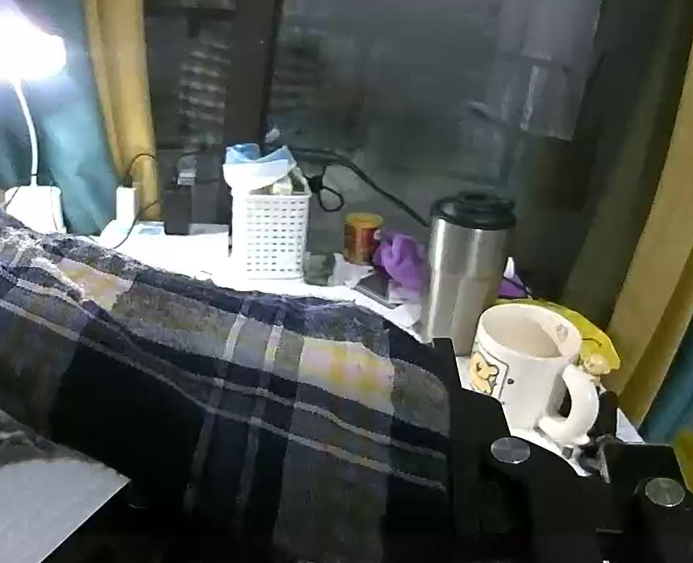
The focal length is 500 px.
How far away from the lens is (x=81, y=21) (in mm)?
485

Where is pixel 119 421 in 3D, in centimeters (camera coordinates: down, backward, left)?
(2.3, -7.2, 3.7)

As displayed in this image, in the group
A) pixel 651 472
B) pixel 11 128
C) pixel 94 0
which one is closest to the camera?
pixel 651 472

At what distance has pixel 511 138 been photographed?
28.06 inches

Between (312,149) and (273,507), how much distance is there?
689mm

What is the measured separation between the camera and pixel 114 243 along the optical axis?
0.648 meters

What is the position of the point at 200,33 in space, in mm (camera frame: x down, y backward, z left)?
(-354, -643, 223)

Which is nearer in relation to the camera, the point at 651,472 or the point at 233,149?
the point at 651,472

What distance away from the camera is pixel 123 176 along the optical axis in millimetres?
671

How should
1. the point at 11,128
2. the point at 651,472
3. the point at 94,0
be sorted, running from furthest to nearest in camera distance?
the point at 11,128, the point at 94,0, the point at 651,472

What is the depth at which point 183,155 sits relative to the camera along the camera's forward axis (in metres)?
0.696

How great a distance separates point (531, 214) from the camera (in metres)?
0.767

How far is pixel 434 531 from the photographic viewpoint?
0.068m

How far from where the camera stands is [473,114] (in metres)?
0.697

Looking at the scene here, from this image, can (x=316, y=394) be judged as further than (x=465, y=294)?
No

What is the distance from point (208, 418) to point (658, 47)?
79.3 cm

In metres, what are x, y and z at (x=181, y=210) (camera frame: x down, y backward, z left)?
(-0.094, -0.669, 0.233)

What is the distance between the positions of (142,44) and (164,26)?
0.287ft

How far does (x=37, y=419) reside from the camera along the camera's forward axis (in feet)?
0.234

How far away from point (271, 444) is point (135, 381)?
0.025m

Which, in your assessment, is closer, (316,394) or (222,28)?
(316,394)

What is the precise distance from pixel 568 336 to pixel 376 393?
0.407 m

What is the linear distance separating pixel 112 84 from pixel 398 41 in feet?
1.333
